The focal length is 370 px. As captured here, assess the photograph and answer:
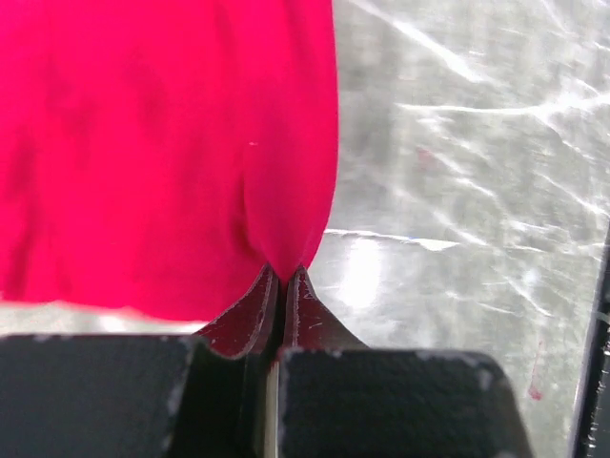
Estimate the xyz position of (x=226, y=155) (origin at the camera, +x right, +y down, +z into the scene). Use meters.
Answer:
(-0.041, -0.040, 0.197)

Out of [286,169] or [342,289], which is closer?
[286,169]

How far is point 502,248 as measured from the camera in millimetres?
230

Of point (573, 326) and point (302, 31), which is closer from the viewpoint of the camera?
point (302, 31)

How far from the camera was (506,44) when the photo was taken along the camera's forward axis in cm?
21.6

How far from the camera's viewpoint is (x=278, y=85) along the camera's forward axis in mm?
190

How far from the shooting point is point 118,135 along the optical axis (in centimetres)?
19.1

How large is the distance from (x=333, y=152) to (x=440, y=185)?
69 mm

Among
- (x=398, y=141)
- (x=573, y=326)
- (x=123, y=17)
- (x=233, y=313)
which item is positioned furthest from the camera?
(x=573, y=326)

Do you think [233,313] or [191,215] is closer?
[233,313]

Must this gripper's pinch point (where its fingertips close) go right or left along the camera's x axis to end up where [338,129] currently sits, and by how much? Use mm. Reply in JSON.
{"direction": "right", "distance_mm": 26}

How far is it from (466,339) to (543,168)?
4.56 inches

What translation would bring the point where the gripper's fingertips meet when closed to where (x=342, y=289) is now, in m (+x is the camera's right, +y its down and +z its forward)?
(0.029, 0.017, 0.074)

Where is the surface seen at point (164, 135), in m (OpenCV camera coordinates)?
(-0.072, -0.050, 0.193)

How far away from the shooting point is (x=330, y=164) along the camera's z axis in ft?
0.676

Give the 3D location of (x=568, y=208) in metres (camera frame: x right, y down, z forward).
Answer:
(0.166, -0.014, 0.231)

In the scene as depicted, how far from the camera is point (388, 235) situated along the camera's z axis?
0.222 meters

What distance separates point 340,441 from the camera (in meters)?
0.029

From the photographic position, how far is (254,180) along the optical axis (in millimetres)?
195

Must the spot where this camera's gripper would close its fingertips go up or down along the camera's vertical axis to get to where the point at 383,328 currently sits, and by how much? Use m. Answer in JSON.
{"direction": "down", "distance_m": 0.042}

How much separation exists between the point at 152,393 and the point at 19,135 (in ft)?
0.691

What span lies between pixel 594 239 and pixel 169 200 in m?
0.260

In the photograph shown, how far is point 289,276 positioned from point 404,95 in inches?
5.51

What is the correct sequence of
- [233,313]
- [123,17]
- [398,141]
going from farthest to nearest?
1. [398,141]
2. [123,17]
3. [233,313]

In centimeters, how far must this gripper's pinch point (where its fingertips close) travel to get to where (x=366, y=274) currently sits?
8.6

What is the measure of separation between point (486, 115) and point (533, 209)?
2.56 inches

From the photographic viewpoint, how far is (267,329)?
0.085 metres
